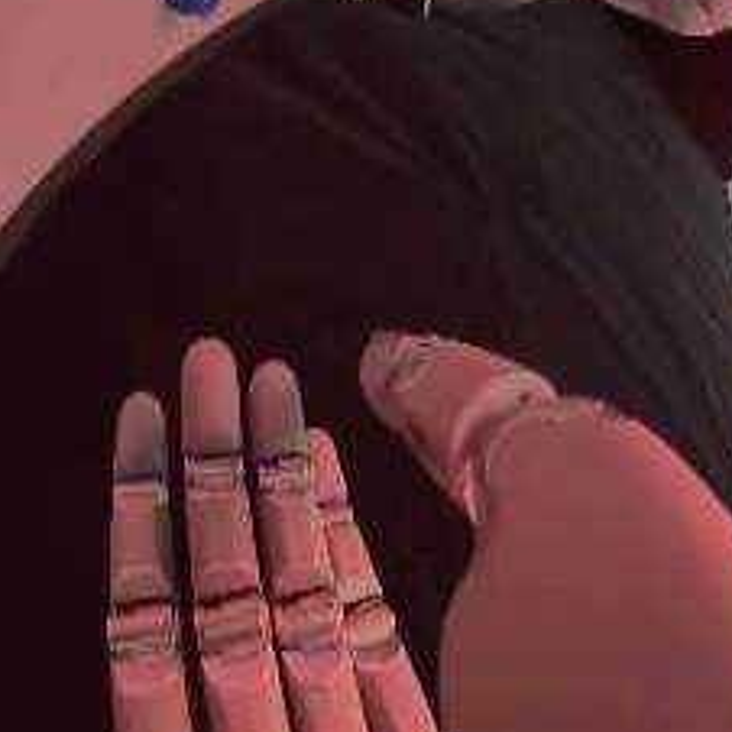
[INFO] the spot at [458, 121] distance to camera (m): 1.03
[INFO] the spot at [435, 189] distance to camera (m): 0.91
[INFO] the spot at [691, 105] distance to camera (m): 2.26
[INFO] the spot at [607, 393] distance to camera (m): 0.95
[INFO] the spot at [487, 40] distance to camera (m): 1.27
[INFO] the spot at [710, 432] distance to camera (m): 1.17
